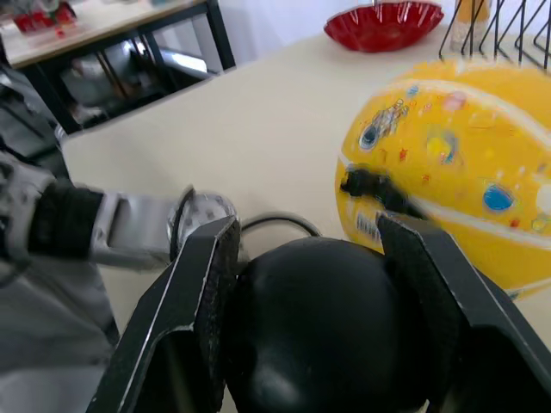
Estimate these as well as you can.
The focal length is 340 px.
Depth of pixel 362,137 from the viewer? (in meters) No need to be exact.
about 0.22 m

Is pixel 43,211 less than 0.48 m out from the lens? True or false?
true

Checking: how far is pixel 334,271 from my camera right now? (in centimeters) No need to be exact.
about 8 cm

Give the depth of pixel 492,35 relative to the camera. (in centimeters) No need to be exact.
about 58 cm

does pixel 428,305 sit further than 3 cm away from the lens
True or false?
true

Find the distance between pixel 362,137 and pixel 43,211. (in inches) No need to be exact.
about 9 in

